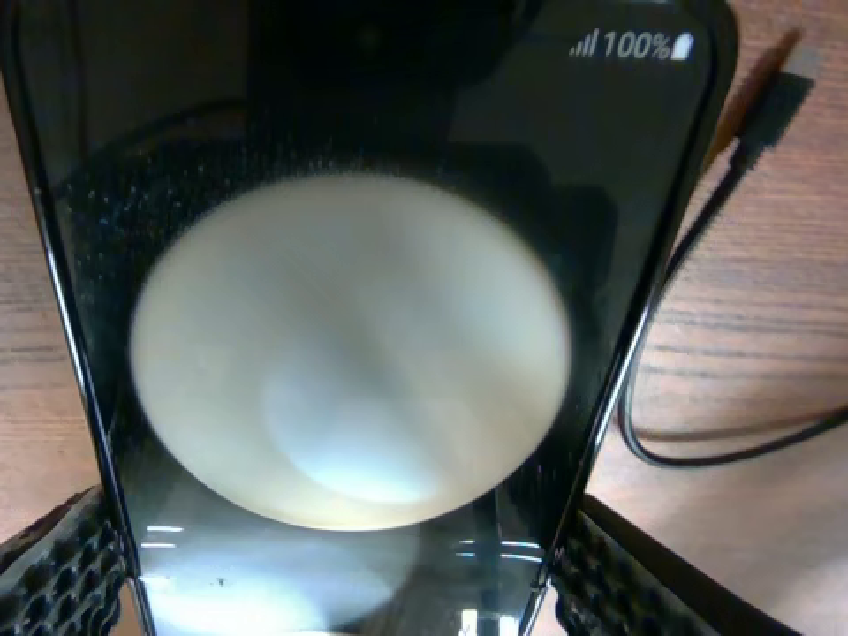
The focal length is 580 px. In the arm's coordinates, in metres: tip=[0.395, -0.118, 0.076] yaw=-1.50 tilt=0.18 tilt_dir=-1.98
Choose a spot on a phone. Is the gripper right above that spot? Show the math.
Phone: at (536, 105)
Spot straight below the gripper: (344, 521)
Error right in the picture ~ 0.020 m
Error up in the picture ~ 0.067 m
Picture right, in the arm's axes = (cos(yaw), sin(yaw)) = (cos(-1.50), sin(-1.50)) = (0.071, -0.997)
Picture up, in the arm's axes = (-sin(yaw), cos(yaw)) = (0.997, 0.071)
Move = error right * picture right + error up * picture up = 0.020 * (0.071, -0.997) + 0.067 * (0.997, 0.071) = (0.068, -0.015) m
New position = tip + move = (0.395, -0.118) + (0.068, -0.015) = (0.463, -0.133) m
Length of the move = sqrt(0.068**2 + (-0.015)**2) = 0.070 m
Lined up (within 0.02 m)? 0.070 >= 0.02, so no
